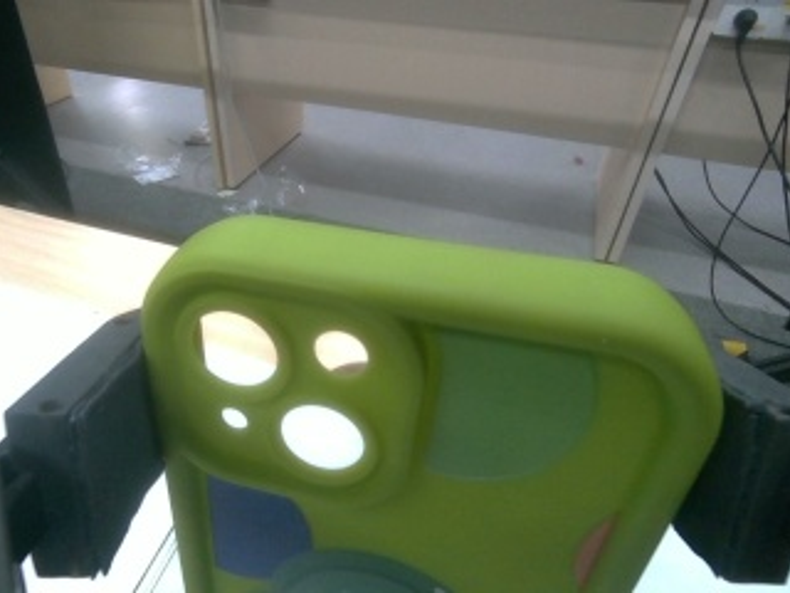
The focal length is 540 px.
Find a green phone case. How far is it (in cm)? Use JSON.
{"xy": [465, 443], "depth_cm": 7.5}
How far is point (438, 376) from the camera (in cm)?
7.2
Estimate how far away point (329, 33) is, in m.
1.402
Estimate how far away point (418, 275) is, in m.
0.068
